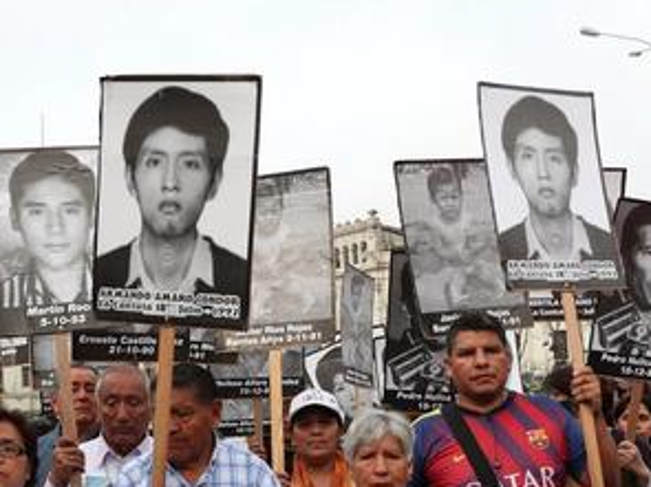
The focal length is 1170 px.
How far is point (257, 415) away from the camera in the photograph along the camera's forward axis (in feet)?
28.1

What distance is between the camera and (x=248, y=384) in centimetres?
924

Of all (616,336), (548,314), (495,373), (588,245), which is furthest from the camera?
(548,314)

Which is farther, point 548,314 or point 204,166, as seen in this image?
point 548,314

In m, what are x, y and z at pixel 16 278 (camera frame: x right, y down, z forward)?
(-2.02, 0.23, 7.61)

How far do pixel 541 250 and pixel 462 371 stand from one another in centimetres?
160

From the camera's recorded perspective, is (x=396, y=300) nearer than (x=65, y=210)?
No

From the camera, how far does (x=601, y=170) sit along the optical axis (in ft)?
22.7

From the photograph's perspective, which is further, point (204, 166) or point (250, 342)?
point (250, 342)

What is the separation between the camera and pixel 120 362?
7938mm

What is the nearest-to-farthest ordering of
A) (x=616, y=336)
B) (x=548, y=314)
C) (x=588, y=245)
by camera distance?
(x=588, y=245), (x=616, y=336), (x=548, y=314)

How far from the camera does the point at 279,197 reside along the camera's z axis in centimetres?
881

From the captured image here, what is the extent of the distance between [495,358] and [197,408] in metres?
1.34

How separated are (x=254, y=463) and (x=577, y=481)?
5.11 ft

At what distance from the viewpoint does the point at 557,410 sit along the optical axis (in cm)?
537

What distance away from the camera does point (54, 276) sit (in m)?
7.51

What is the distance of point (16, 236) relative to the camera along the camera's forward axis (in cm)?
770

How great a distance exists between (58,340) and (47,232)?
4.87 feet

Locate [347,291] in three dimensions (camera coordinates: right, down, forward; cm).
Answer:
(19, 43, 1042)

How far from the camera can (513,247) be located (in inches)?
259

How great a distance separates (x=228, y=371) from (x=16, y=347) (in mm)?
1773

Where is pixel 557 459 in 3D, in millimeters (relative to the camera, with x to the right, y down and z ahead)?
(1019, 953, 5167)

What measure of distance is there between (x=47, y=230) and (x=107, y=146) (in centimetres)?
253
